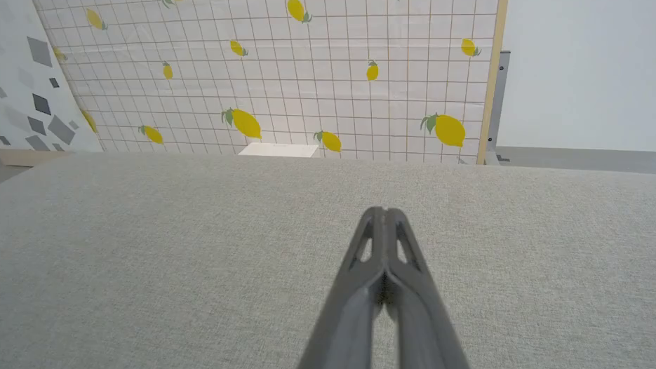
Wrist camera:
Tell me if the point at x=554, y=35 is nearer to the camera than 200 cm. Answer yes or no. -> yes
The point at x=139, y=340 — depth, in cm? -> about 25.4 cm
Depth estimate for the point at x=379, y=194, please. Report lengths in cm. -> about 37.8 cm
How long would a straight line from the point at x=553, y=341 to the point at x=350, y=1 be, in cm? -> about 81.0 cm
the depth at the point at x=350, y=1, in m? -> about 0.810 m
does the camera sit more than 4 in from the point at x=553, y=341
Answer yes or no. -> yes
